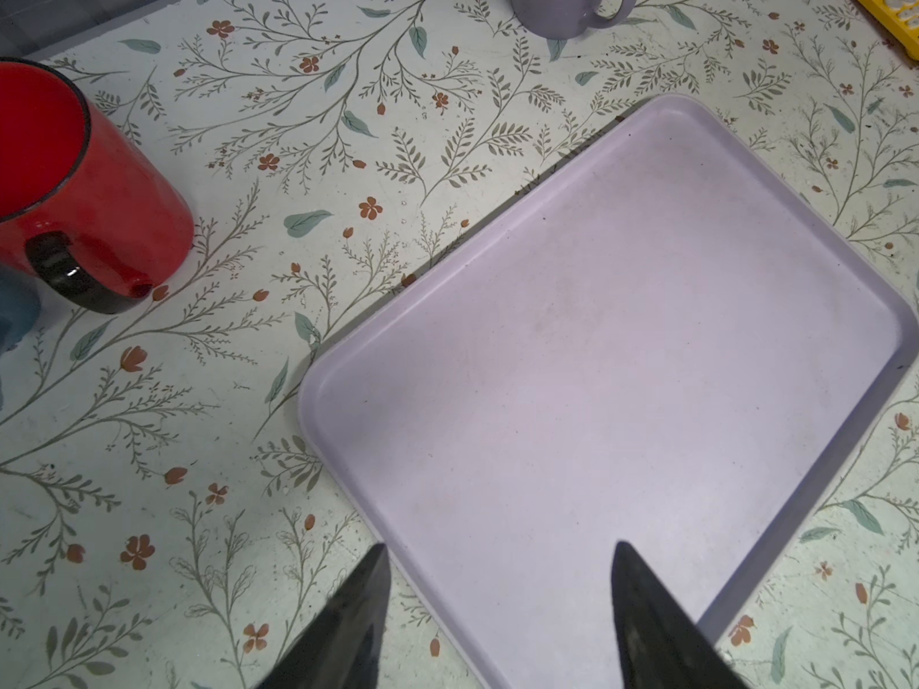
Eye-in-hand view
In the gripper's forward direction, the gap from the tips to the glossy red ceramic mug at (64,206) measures 0.130 meters.
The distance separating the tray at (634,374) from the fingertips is 0.198 meters.
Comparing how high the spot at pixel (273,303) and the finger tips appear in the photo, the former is higher.
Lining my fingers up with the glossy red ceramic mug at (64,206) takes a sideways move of 0.201 meters left.
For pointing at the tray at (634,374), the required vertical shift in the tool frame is down.
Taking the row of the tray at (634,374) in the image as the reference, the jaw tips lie below it.
